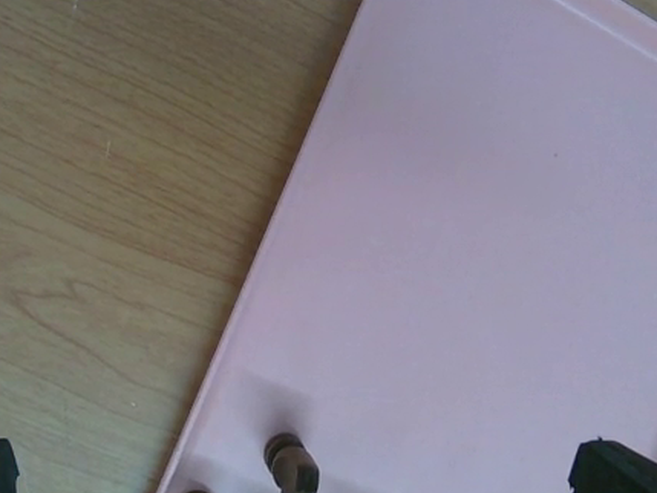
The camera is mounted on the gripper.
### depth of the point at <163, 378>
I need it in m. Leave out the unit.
0.228

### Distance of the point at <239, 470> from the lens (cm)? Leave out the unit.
23.5

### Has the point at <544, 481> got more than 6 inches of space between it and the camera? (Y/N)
Y.

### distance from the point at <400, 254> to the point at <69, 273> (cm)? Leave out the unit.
13.1

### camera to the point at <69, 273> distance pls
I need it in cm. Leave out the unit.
21.8

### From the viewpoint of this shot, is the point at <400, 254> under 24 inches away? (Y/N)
Y.

